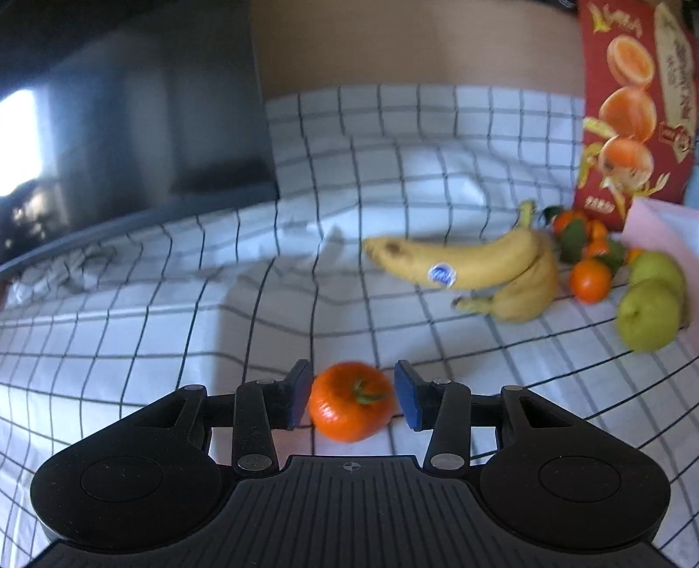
Is the spot at pixel (558, 346) nearer to the camera than the spot at pixel (419, 182), or the other way round? The spot at pixel (558, 346)
Is the spot at pixel (552, 137) nearer to the camera than the spot at pixel (297, 348), or the other way round? The spot at pixel (297, 348)
Is the spot at pixel (627, 306) nearer to the camera than the spot at pixel (576, 133), or the other way round? The spot at pixel (627, 306)
how far away is the spot at pixel (248, 396) from the camera in this shot
In inches, please. Around 3.4 inches
What is the Euclidean distance between the spot at pixel (576, 133) and the spot at pixel (297, 348), in inches? Around 18.5 inches
How distant is the spot at pixel (627, 306) from the spot at pixel (248, 396), in inches? Around 10.6 inches
how far the spot at pixel (552, 137) from the spot at pixel (419, 182)
In inches, please. Around 9.2 inches
